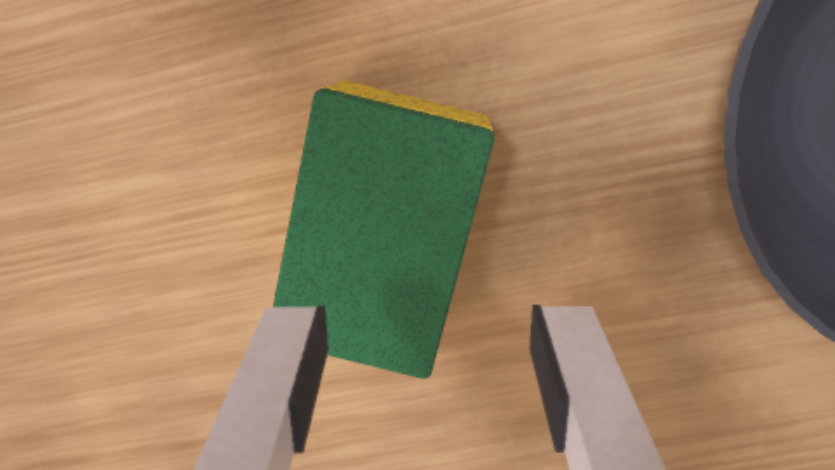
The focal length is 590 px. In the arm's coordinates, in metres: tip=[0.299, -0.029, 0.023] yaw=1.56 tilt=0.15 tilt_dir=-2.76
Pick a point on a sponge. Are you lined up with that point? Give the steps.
Sponge: pixel (383, 221)
Going straight down, the gripper lands at: (438, 246)
Offset right in the picture ≈ -0.018 m
Offset up in the picture ≈ 0.009 m
Picture right, in the arm's axes = (cos(yaw), sin(yaw)) = (cos(1.56), sin(1.56)) = (0.011, 1.000)
Picture up, in the arm's axes = (-sin(yaw), cos(yaw)) = (-1.000, 0.011)
Move = offset right × picture right + offset up × picture up = -0.018 × (0.011, 1.000) + 0.009 × (-1.000, 0.011) = (-0.009, -0.018) m
Goal = tip + move = (0.299, -0.029) + (-0.009, -0.018) = (0.290, -0.047) m
Length of the move = √((-0.009)² + (-0.018)²) = 0.02012 m
Lined up (within 0.02 m)? 0.02012 ≥ 0.02, so no
